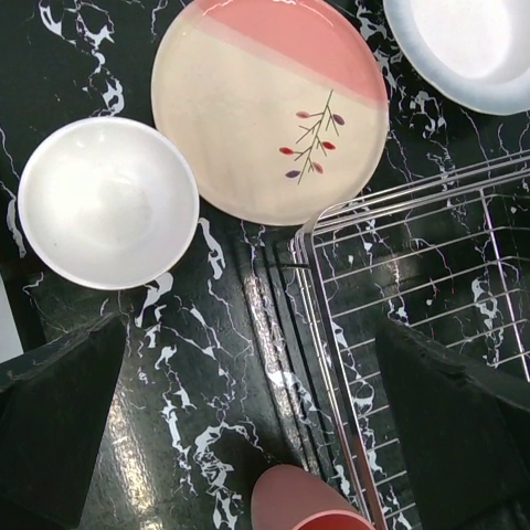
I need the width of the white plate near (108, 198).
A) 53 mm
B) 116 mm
B)
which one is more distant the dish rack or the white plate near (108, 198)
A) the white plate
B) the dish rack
B)
